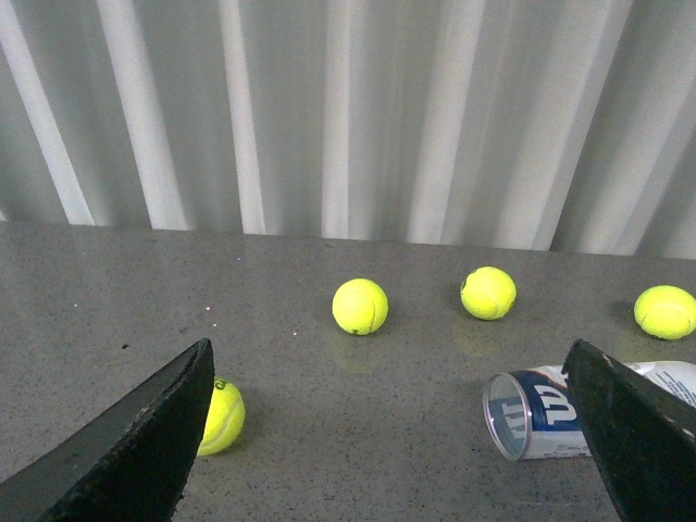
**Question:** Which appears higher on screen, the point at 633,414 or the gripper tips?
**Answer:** the gripper tips

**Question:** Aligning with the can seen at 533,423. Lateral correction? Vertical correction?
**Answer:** 0.145 m right; 0.220 m down

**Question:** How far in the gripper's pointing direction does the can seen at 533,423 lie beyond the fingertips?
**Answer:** 0.166 m

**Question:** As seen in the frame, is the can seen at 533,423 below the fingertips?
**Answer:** yes

